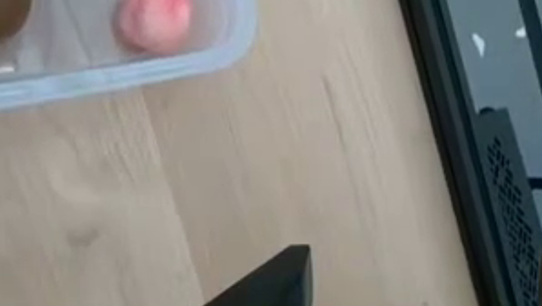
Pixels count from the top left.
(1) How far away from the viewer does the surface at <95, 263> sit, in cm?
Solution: 26.3 centimetres
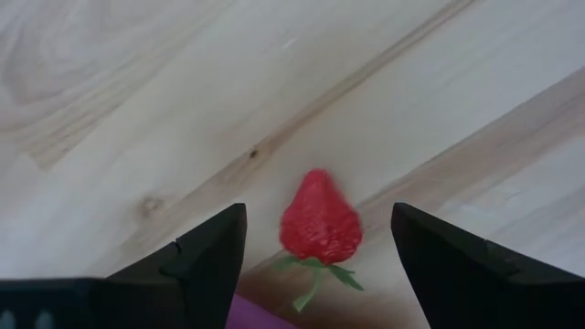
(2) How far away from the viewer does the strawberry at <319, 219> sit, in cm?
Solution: 10.5 centimetres
